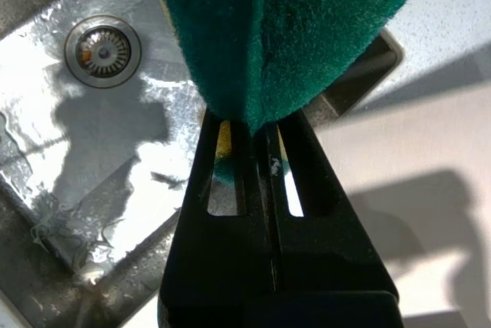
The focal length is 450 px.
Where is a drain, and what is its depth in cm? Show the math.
Position in the image: (103, 46)
Endpoints: (65, 51), (140, 51)
Size in pixels = 140 − 65 = 75 px
Physical size ≈ 11.8 cm
Distance from the camera = focal length × physical size / size in pixels = 450 × 11.8 / 75 = 70.8 cm
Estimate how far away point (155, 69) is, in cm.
71.9
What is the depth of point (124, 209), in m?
0.671
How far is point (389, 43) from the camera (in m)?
0.523
